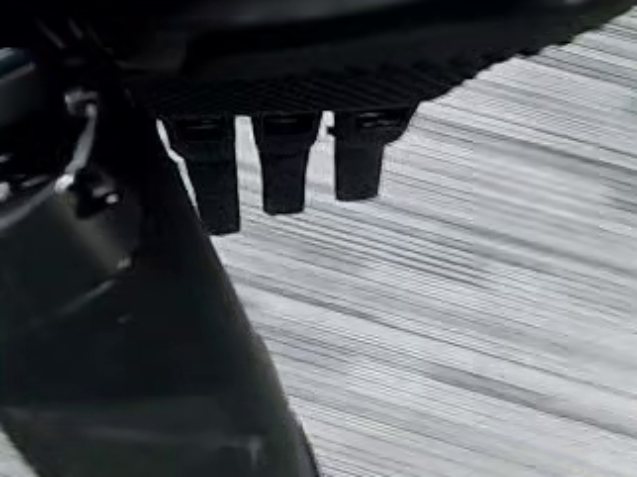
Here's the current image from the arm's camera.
Question: Camera-to-point (238,303) range (meters)?
Answer: 0.086m

Question: Distance of point (521,252) from the lens (meters)?
Answer: 0.602m

Question: What depth would a depth sensor at the camera report for point (448,133) (meters)?
Answer: 0.612m

Question: What depth would a depth sensor at the camera report for point (584,210) (meters)?
Answer: 0.619m

Question: Checking: how far is point (412,307) from my camera right now (meters)?
Answer: 0.577m

Question: distance from point (224,438) to point (584,210) (meters)?
Answer: 0.601m

